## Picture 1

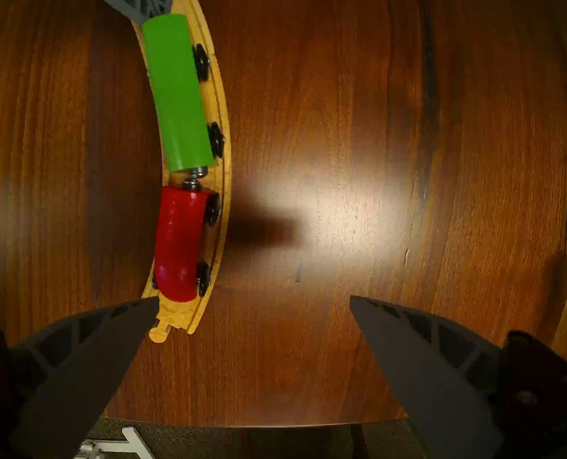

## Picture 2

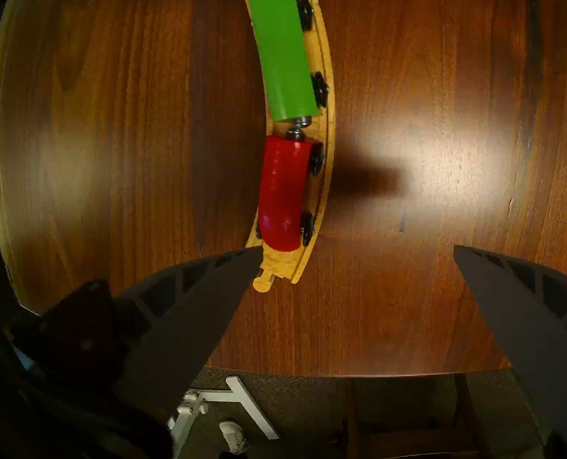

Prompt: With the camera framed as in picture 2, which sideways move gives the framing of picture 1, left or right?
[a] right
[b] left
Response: a

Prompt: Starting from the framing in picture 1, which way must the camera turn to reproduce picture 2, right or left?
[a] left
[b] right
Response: a

